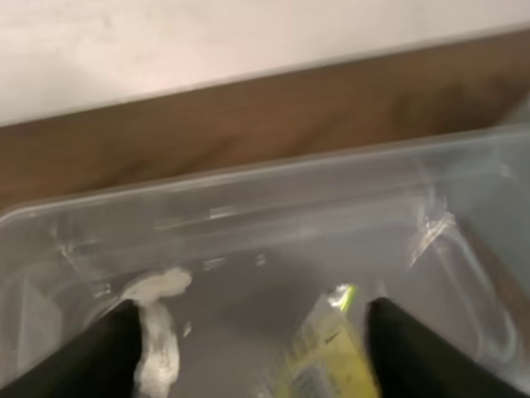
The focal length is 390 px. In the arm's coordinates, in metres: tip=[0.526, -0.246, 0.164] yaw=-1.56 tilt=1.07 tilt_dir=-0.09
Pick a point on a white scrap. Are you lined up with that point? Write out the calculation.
White scrap: at (159, 325)
Going straight down, the gripper lands at: (198, 396)
Gap right in the image ≈ -0.028 m
Gap up in the image ≈ 0.039 m
Image right, in the arm's axes = (cos(yaw), sin(yaw)) = (cos(-1.56), sin(-1.56)) = (0.011, -1.000)
Image up, in the arm's axes = (-sin(yaw), cos(yaw)) = (1.000, 0.011)
Move = gap right × image right + gap up × image up = -0.028 × (0.011, -1.000) + 0.039 × (1.000, 0.011) = (0.039, 0.028) m
Target = tip + move = (0.526, -0.246) + (0.039, 0.028) = (0.565, -0.218) m
Length of the move = √(0.039² + 0.028²) = 0.048 m
Lined up (within 0.02 m)? 0.048 ≥ 0.02, so no
